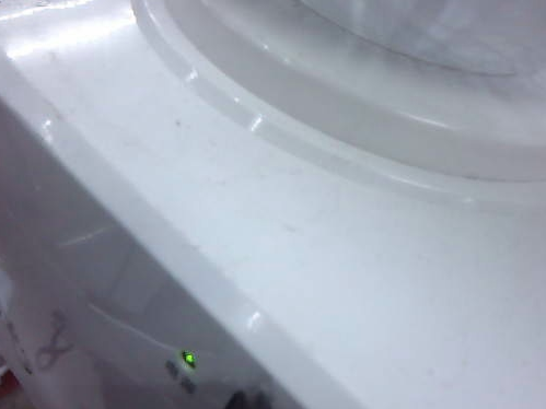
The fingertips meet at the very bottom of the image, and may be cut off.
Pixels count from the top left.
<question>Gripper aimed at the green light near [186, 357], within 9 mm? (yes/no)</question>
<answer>No</answer>
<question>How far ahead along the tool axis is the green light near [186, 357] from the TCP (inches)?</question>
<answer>I'd say 0.7 in.</answer>
